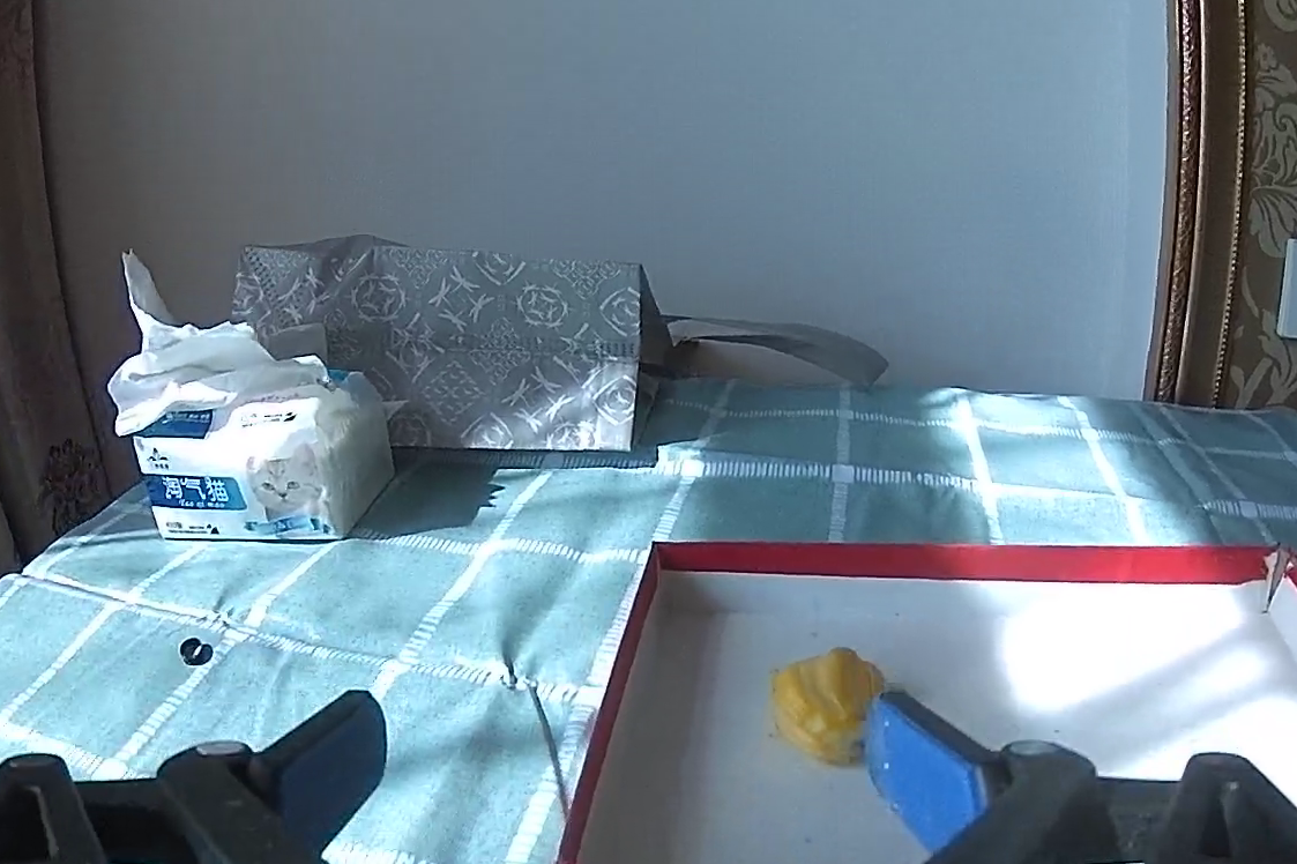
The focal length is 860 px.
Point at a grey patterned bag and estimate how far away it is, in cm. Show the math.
Pixel: (471, 349)
Edges: (425, 447), (445, 251)
Size in the image = √((445 - 425)² + (447 - 251)²) = 197 px
Actual size ≈ 12.4 cm
Depth = focal length · actual size / size in the image = 860 · 12.4 / 197 = 54.1 cm
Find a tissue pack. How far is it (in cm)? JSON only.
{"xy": [263, 464], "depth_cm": 43.3}
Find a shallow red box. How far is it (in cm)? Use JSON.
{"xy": [945, 557], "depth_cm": 36.2}
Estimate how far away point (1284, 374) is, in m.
0.61
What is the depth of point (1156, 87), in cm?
56.6
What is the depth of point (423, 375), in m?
0.54
